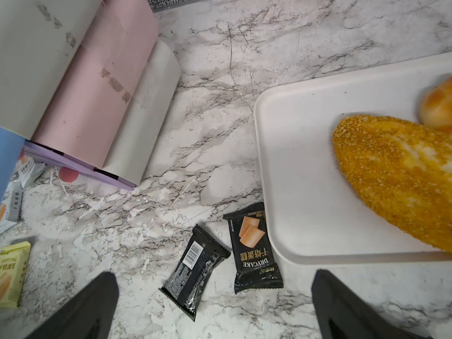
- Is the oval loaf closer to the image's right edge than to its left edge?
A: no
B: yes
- B
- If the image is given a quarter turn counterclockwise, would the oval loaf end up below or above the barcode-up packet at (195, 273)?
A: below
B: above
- B
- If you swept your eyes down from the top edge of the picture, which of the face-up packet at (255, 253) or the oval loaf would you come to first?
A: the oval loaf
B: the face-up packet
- A
